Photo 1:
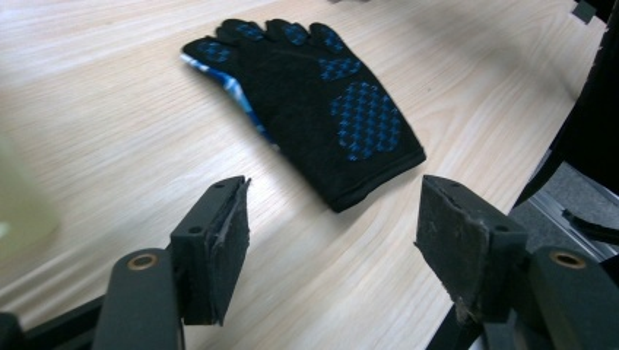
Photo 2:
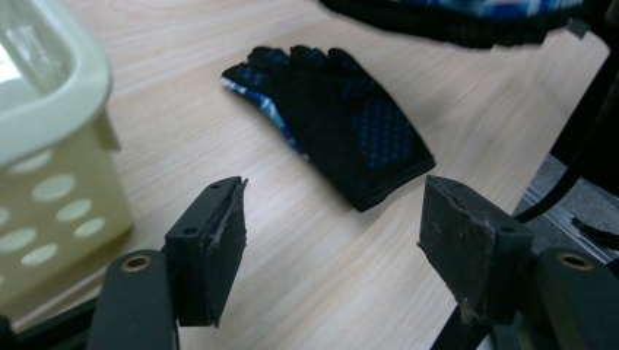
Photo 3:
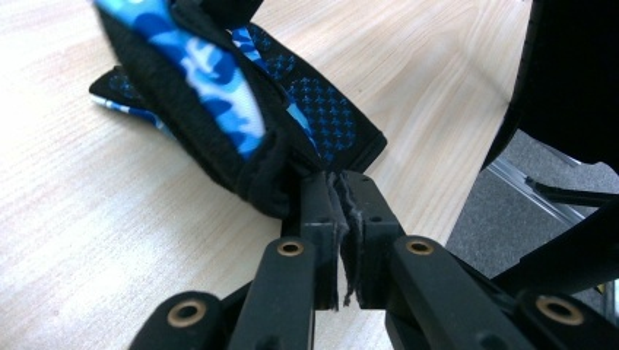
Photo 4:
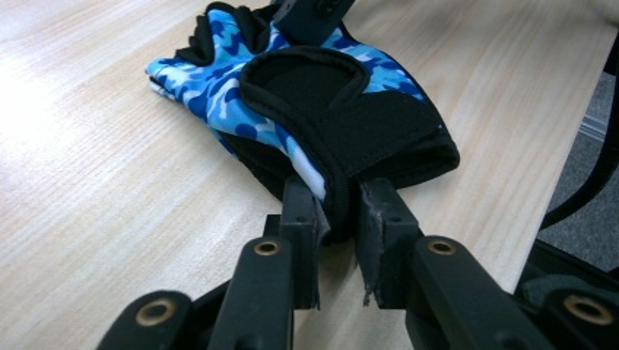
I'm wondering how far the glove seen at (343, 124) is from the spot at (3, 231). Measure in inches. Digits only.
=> 4.8
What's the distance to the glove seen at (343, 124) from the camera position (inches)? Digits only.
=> 3.5
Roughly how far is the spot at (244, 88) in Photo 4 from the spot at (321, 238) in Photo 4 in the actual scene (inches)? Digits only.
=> 2.2
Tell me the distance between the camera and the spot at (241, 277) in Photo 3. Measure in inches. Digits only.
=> 4.6
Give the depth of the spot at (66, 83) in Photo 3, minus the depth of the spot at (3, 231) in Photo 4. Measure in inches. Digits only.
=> 1.0
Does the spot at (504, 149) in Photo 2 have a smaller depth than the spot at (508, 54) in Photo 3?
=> yes
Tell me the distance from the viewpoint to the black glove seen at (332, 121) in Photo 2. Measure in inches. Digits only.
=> 6.9
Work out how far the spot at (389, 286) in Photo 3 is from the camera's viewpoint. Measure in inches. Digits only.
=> 2.9
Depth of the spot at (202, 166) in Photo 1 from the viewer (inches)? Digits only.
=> 5.4
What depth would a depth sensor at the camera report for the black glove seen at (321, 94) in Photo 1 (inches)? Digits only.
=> 6.2
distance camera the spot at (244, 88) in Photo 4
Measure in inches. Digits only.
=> 4.0
